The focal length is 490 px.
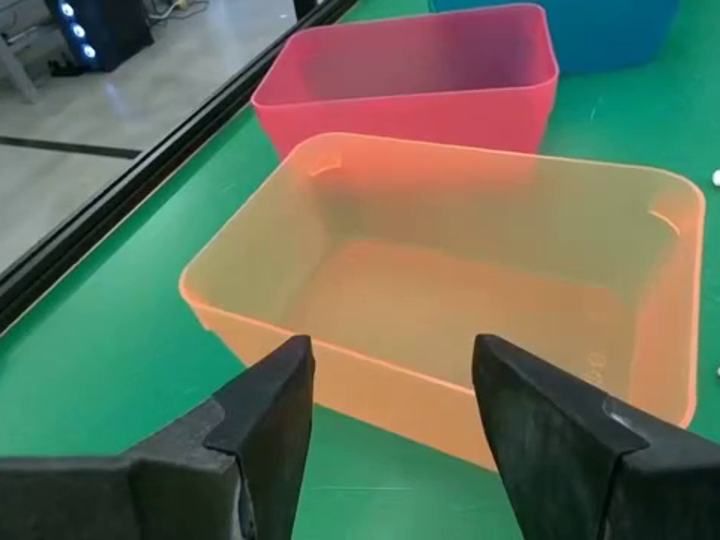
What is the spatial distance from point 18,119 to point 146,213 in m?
2.675

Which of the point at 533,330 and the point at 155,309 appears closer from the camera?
the point at 533,330

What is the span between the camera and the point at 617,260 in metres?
0.254

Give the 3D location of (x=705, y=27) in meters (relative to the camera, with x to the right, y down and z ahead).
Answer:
(0.314, -0.220, 0.447)

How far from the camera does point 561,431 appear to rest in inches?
2.78

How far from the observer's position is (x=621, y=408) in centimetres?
7.2

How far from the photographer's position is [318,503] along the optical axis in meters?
0.216

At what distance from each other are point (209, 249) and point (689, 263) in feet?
0.678

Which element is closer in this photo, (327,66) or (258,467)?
(258,467)

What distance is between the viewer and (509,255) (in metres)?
0.284

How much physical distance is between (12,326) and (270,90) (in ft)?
0.804

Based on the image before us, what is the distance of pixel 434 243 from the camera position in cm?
30.1

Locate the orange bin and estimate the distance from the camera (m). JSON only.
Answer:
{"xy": [464, 308], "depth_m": 0.273}

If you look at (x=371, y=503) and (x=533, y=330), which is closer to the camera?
(x=371, y=503)

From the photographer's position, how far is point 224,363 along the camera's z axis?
0.875 feet

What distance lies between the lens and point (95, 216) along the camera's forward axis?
1.185 feet

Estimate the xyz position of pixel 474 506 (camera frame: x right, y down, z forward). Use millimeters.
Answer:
(48, 100, 205)

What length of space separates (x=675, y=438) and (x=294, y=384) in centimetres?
5.6
